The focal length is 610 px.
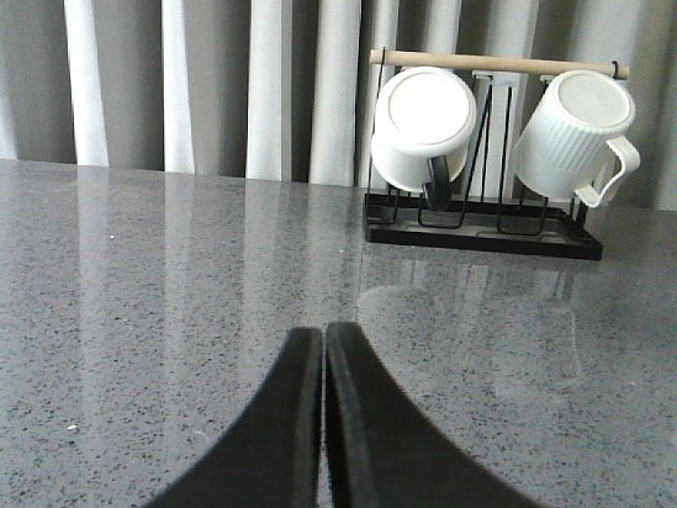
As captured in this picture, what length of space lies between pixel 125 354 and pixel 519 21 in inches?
22.35

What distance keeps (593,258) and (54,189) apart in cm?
55.7

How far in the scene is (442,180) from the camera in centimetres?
50.5

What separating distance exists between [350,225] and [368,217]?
0.020 metres

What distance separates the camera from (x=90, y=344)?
1.228ft

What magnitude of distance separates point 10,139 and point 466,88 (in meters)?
0.587

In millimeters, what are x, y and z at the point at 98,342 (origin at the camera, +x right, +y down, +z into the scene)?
(-147, 53, 376)

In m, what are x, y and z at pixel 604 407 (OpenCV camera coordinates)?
(0.149, 0.085, 0.350)

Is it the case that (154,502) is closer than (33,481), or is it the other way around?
(154,502)

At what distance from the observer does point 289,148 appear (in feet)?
2.485

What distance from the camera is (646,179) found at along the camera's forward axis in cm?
77.6

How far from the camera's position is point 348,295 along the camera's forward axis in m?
0.462

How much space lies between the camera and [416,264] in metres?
0.530

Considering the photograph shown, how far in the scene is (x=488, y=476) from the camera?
0.222 feet

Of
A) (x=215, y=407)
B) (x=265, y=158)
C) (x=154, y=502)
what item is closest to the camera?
(x=154, y=502)

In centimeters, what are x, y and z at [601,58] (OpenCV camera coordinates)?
(30.6, -22.8, 70.3)

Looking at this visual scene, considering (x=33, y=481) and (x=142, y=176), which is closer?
(x=33, y=481)

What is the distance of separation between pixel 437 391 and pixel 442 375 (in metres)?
0.017

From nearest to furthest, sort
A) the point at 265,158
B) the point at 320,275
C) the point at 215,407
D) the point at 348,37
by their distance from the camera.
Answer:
the point at 215,407, the point at 320,275, the point at 348,37, the point at 265,158

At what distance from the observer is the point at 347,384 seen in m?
0.091

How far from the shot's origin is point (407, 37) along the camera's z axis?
2.355 feet

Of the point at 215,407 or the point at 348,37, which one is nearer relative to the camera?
the point at 215,407

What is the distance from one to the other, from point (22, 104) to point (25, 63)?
51 millimetres
